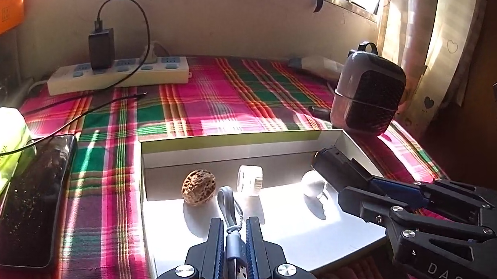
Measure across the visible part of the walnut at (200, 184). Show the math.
Physical span ~ 3.1 cm
Edge pixels: (189, 203), (209, 172)
Span in the image = sqrt((209 - 189)**2 + (203 - 172)**2) = 37 px
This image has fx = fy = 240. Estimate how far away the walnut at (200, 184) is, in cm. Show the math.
Distance = focal length * physical span / span in the image = 240 * 3.1 / 37 = 20.1 cm
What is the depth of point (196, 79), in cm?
39.5
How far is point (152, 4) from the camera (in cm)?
37.3
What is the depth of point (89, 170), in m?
0.210
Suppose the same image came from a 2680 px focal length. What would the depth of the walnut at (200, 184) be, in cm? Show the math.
Distance = focal length * physical span / span in the image = 2680 * 3.1 / 37 = 224.5 cm
